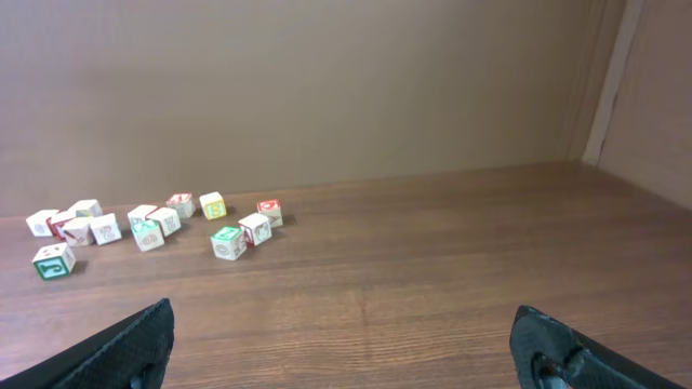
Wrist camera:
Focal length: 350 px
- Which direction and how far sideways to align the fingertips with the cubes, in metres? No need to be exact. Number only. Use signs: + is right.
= -0.14
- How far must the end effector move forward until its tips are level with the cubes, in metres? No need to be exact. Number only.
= 0.29
